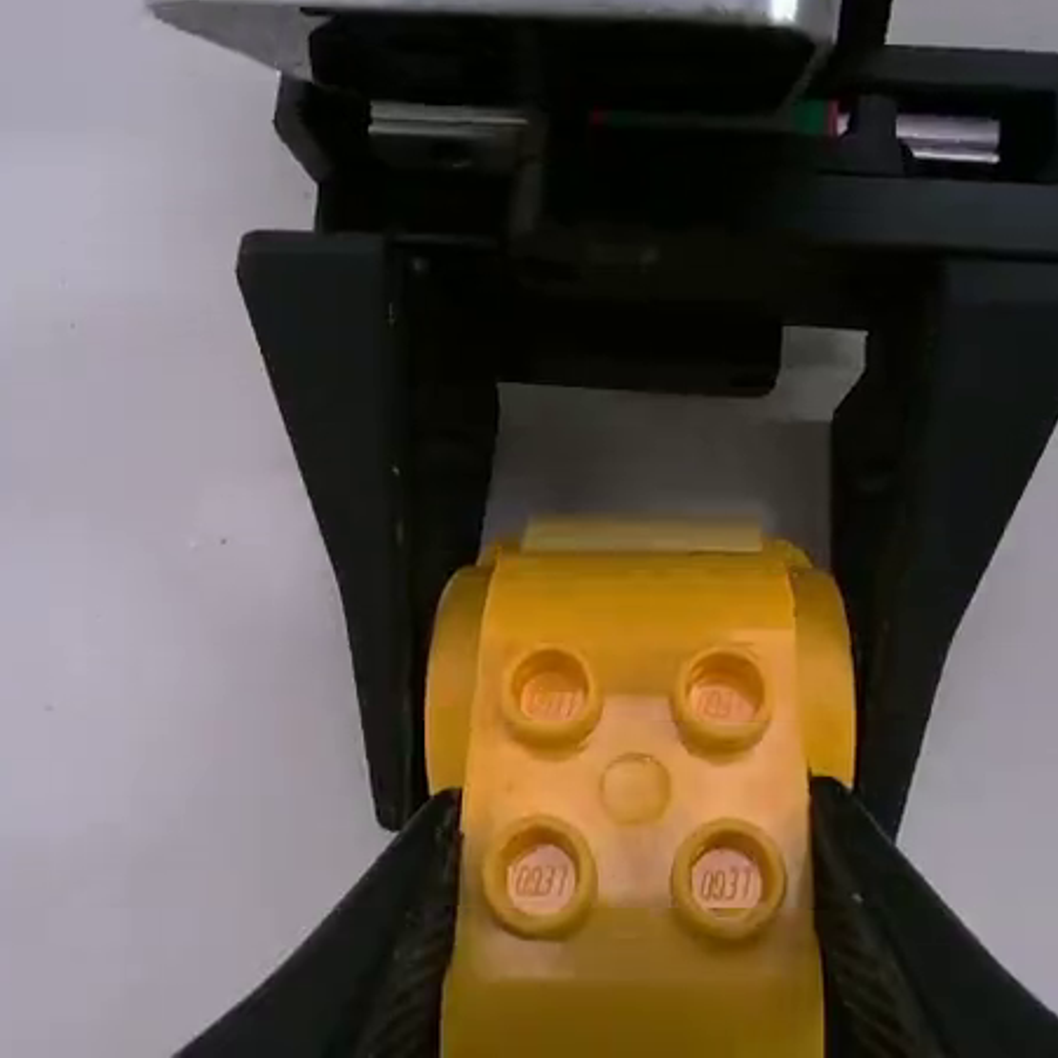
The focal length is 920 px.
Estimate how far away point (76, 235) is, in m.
0.198
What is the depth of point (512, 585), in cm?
10.0
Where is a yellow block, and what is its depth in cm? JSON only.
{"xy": [636, 704], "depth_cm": 9.1}
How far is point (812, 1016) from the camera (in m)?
0.080
